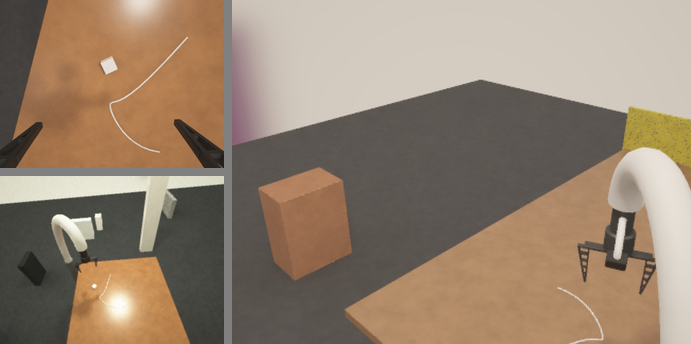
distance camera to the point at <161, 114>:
41 centimeters
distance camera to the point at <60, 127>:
42 centimeters
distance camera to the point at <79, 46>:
35 centimeters
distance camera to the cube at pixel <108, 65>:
34 centimeters
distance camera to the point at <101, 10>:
33 centimeters
